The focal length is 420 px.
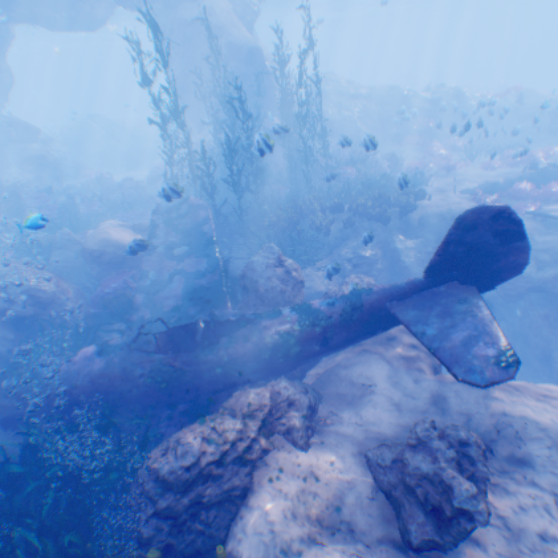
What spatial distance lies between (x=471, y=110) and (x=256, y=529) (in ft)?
74.3

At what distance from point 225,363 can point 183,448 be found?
90.0 inches

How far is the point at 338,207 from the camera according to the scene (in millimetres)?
16355

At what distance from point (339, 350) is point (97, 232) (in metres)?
9.14

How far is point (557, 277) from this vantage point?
13.1 meters

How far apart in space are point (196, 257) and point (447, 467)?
8.74 meters

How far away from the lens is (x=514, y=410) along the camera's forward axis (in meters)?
6.41

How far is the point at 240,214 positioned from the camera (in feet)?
48.6

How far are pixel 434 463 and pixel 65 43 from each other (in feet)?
271

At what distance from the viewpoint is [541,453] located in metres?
5.86

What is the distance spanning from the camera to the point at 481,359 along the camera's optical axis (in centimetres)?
593

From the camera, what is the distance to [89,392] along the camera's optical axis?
28.6 ft

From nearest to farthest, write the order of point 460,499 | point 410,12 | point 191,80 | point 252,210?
point 460,499 < point 252,210 < point 191,80 < point 410,12

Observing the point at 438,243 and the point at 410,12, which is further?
the point at 410,12

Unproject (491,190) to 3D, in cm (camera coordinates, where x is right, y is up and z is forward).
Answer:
(986, 412, 1840)

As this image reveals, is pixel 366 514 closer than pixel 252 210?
Yes

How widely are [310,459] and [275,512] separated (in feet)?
3.23

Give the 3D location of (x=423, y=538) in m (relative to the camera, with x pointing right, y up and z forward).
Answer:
(1.75, -3.09, 5.06)

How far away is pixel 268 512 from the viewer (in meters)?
5.86

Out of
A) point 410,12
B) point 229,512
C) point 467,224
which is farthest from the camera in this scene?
point 410,12

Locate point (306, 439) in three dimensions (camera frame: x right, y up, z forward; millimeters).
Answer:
(488, -2529, 6876)

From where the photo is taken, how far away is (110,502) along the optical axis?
23.7 feet

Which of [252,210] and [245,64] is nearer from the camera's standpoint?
[252,210]
